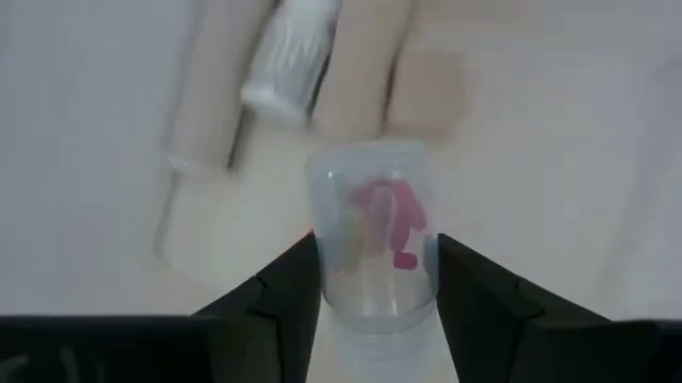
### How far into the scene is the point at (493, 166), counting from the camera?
approximately 25.1 cm

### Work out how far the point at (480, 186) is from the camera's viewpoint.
approximately 25.2 cm

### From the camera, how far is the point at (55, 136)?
approximately 33.3 cm

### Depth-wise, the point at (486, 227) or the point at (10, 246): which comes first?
the point at (486, 227)

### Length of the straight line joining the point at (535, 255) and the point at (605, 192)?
approximately 6.4 cm

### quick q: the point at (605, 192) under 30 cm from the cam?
yes

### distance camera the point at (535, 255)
approximately 24.5 cm

